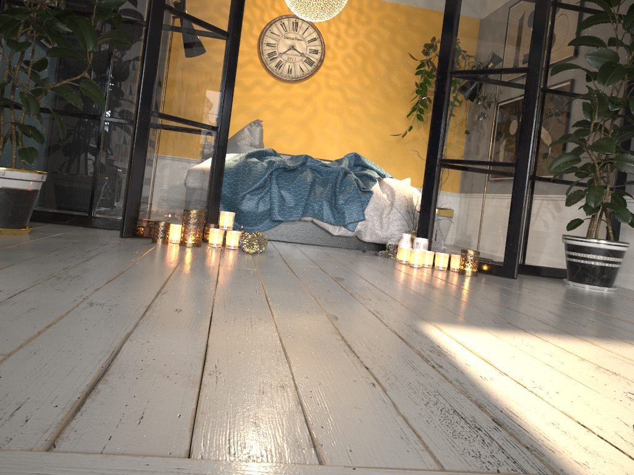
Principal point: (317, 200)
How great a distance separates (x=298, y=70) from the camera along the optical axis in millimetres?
5952

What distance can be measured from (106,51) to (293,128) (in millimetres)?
2998

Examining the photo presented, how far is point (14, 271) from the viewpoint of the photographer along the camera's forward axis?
1.63 m

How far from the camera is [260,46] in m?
5.89

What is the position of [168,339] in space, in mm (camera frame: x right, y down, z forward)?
(-303, 284, 1118)

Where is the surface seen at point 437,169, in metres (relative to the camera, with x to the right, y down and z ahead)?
(0.76, -0.19, 3.44)

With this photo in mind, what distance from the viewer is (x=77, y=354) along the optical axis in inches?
37.5

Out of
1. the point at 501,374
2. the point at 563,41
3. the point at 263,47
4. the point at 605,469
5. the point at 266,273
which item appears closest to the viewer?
the point at 605,469

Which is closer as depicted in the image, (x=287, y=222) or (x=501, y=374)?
(x=501, y=374)

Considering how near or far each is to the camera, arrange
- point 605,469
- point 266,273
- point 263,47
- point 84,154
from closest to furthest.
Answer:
point 605,469 < point 266,273 < point 84,154 < point 263,47

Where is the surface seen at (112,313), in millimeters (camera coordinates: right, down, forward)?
(-473, 263, 1266)

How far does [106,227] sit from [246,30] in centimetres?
341

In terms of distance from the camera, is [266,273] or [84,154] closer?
[266,273]

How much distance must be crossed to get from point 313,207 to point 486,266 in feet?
3.91

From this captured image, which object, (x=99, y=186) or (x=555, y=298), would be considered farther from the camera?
(x=99, y=186)

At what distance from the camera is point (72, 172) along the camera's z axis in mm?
3145

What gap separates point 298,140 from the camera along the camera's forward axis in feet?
19.7

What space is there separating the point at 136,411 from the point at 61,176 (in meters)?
2.70

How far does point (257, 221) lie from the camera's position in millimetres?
3725

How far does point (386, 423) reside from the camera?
810 mm

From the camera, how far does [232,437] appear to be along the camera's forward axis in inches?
27.8

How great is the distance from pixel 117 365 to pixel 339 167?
3108mm

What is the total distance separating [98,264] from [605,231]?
3219 millimetres
